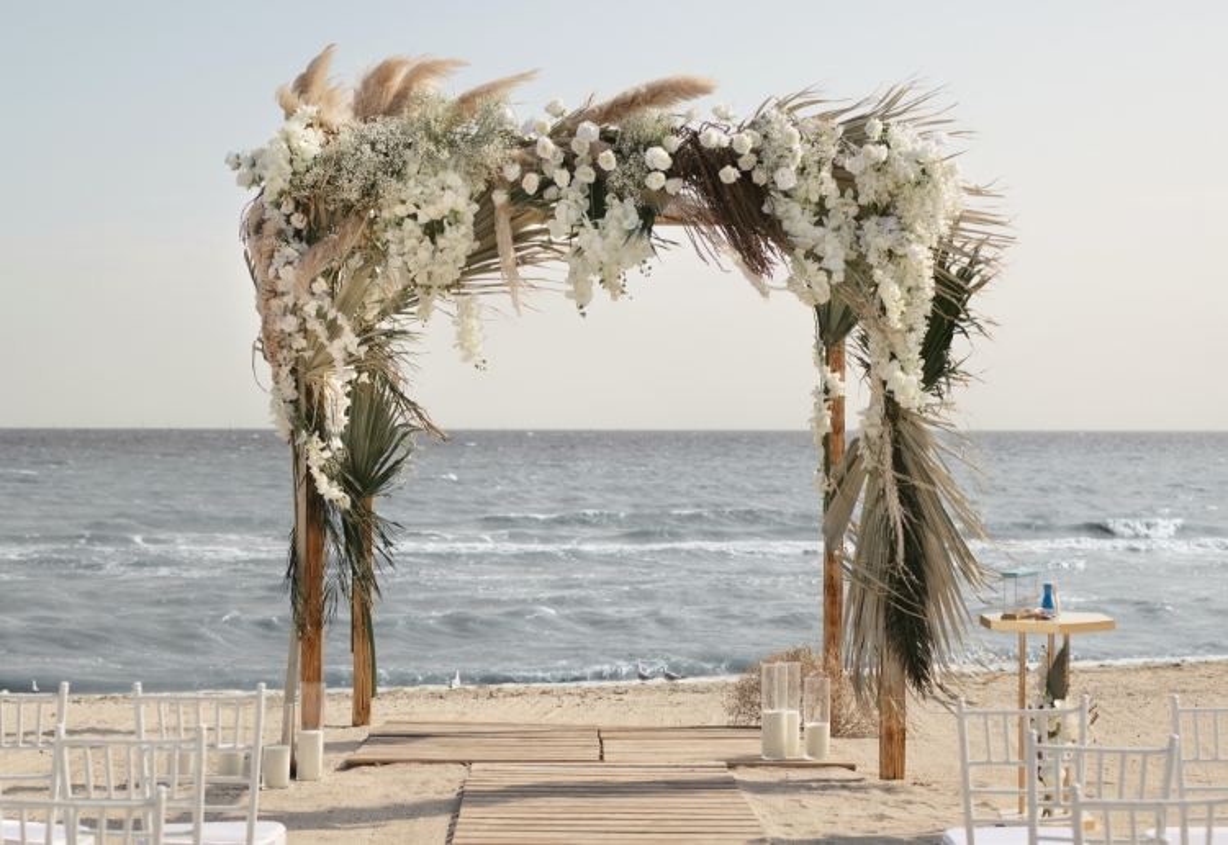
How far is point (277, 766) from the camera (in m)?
5.750
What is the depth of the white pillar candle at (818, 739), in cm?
618.4
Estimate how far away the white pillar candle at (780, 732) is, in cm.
618.0
